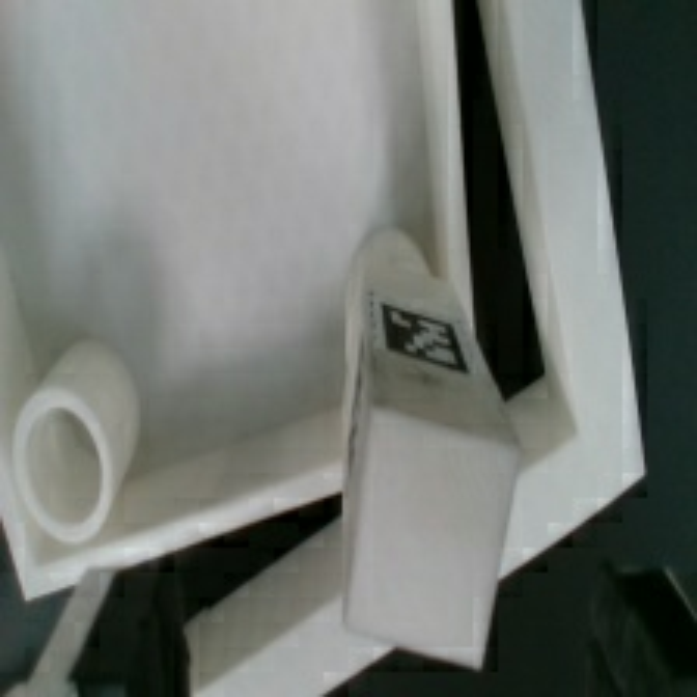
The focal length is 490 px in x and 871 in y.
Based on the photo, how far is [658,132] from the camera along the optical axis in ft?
0.570

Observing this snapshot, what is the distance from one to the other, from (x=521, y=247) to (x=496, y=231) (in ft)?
0.033

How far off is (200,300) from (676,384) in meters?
0.184

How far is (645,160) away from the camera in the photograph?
0.576 ft

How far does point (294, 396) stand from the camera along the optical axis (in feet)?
0.618

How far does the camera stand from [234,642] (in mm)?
193

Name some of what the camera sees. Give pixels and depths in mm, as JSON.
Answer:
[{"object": "standing leg", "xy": [421, 437], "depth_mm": 94}, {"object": "tabletop", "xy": [219, 219], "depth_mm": 174}]

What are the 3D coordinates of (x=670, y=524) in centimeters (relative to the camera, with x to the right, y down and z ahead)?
(13.3, 4.3, 20.6)

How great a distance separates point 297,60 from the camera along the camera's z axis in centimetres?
16.4

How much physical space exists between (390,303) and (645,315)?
0.116 m

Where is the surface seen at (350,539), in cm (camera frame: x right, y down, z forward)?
(-0.1, 2.3, 10.0)

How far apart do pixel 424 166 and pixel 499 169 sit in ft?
0.091

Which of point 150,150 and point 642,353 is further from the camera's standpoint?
point 642,353

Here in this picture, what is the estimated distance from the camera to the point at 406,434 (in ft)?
0.307

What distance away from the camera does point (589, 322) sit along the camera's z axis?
158 millimetres

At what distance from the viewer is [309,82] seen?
16.6cm

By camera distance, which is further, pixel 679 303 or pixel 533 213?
pixel 679 303
